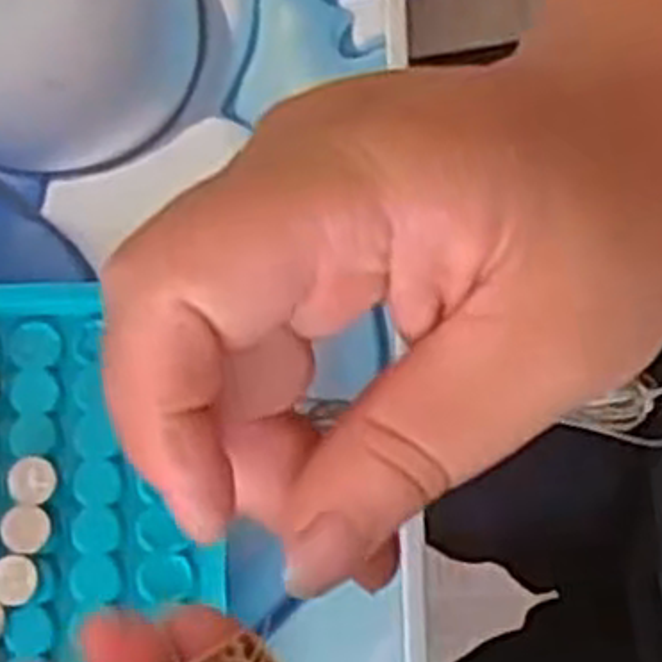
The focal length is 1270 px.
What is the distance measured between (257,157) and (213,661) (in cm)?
8.4

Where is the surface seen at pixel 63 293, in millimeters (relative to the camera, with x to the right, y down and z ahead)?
(-65, -9, 313)

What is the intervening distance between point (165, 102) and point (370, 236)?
6.35 inches

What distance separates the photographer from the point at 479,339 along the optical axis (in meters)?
0.20

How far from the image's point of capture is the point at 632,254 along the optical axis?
0.676ft

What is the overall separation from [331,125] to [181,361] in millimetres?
43

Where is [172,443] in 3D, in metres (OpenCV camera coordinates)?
(-0.023, 0.016, 0.184)

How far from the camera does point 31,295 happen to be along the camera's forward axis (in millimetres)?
312

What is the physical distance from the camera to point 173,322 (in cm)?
18.2

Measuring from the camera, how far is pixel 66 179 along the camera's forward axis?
0.33 meters

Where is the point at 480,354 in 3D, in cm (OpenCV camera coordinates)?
(2.4, 0.4, 20.3)

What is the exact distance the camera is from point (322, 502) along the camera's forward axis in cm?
20.4

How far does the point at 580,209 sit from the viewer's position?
0.657 ft

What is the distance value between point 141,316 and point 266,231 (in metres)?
0.02

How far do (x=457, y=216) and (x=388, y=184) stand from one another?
0.039 feet

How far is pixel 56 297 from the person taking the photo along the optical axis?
1.026 feet

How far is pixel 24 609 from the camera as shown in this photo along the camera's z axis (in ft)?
0.95
